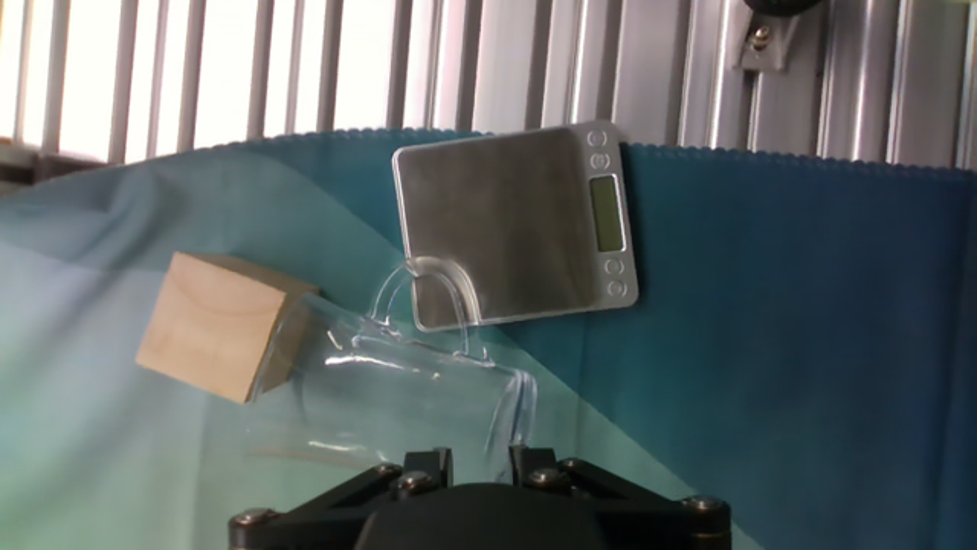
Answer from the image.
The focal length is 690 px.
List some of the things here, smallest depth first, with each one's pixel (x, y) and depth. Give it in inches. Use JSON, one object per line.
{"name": "wooden block", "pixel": [214, 321], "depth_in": 13.5}
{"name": "silver digital scale", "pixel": [535, 223], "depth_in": 15.1}
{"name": "clear plastic pitcher", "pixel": [361, 393], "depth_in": 15.7}

